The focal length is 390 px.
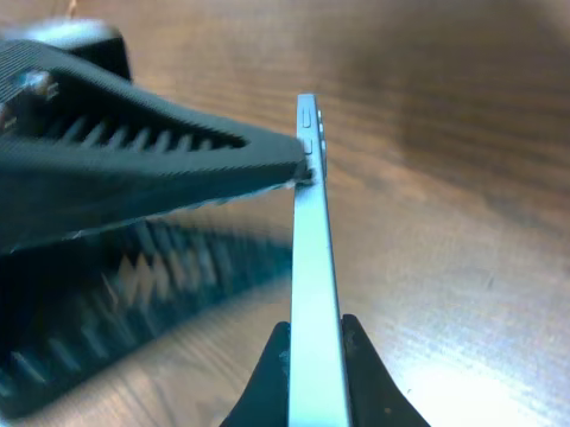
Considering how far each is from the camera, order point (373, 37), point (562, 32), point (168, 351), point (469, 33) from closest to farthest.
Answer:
point (562, 32) → point (469, 33) → point (373, 37) → point (168, 351)

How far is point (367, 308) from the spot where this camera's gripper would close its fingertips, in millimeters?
163

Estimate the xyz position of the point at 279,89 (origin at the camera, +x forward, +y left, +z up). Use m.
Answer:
(0.333, 0.004, 0.107)

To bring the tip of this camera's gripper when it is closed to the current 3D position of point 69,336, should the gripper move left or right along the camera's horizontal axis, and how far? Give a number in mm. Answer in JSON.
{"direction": "left", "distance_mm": 55}

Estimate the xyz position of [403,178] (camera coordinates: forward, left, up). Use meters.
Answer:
(0.246, -0.077, 0.023)

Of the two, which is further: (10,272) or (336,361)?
(10,272)

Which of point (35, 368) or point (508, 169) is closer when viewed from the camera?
point (35, 368)

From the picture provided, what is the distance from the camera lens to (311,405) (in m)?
0.06

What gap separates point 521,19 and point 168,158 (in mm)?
234

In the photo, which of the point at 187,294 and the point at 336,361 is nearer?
the point at 336,361

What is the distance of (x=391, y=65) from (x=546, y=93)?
0.10 meters

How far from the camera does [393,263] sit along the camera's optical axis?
0.24 meters

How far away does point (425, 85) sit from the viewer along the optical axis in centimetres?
24.6

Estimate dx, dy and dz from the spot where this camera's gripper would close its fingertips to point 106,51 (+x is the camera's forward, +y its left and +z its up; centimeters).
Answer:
(5.7, 7.4, 9.7)

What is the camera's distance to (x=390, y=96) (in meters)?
0.26

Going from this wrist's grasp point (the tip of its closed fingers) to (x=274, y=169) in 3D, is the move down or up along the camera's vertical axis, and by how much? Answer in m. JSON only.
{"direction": "up", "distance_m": 0.045}

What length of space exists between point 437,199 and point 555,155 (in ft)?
0.21

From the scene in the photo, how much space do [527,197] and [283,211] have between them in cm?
17.0

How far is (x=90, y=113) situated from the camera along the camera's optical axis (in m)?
0.10

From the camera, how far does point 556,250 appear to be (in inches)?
7.33

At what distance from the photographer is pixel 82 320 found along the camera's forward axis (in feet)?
0.32

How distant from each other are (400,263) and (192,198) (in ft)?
0.62

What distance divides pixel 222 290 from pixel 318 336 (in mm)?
39

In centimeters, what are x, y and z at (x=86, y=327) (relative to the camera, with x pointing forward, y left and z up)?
(9.4, 4.7, -2.7)

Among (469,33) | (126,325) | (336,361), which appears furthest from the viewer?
(469,33)

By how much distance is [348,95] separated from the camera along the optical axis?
0.934ft

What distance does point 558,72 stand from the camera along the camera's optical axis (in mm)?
198
